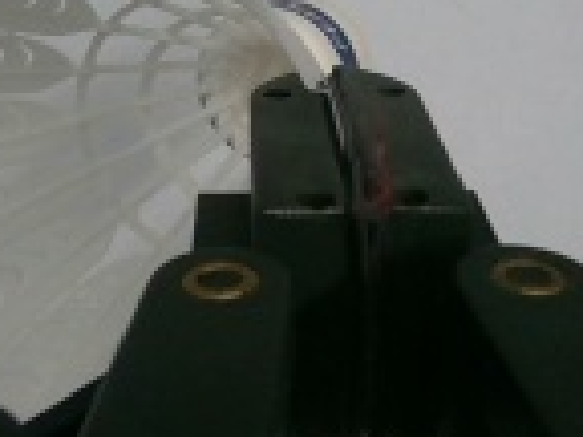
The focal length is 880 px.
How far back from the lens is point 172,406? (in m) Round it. 0.06 m
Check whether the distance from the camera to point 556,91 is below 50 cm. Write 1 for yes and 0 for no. 1
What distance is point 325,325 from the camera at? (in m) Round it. 0.09 m
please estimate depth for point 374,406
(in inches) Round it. 4 in
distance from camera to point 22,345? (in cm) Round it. 16 cm
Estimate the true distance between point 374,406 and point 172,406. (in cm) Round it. 3 cm
